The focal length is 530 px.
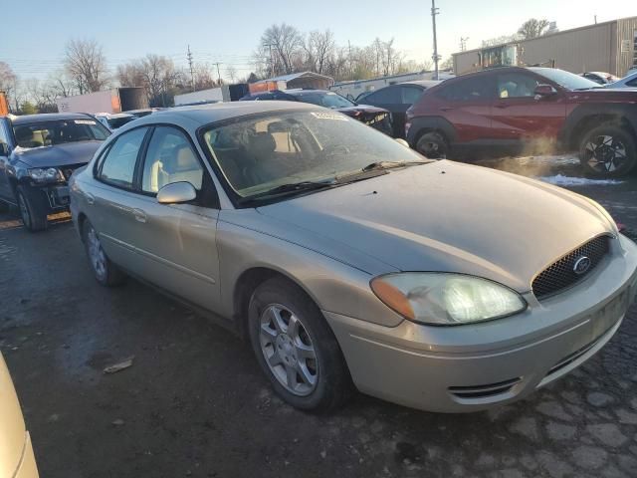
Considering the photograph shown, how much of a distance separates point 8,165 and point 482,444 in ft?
26.8

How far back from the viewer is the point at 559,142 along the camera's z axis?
7840 millimetres

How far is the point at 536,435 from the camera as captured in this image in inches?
94.7

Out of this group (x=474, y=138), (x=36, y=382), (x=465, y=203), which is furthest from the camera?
(x=474, y=138)

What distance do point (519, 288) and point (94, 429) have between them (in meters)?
2.28

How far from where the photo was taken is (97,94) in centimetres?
4053

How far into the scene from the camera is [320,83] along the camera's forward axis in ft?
186

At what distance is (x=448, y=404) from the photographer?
222cm

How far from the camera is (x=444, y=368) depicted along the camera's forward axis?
2123 millimetres

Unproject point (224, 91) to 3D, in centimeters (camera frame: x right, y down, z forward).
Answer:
(-747, -1174, 4234)

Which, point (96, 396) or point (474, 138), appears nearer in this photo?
point (96, 396)

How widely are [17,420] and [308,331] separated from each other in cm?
127

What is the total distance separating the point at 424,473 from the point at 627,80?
845 cm

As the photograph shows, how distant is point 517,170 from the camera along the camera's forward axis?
8758mm

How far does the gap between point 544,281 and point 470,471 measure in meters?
0.86

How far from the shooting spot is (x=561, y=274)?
238 centimetres

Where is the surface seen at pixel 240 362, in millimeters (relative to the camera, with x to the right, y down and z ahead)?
(-497, 788, 3393)

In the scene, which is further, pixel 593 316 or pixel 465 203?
pixel 465 203

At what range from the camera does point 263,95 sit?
52.5 ft

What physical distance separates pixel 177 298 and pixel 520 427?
90.9 inches

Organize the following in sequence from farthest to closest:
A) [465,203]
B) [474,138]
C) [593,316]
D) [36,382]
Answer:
[474,138] → [36,382] → [465,203] → [593,316]

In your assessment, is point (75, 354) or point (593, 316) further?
point (75, 354)

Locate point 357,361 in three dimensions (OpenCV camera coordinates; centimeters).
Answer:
(18, 55, 238)
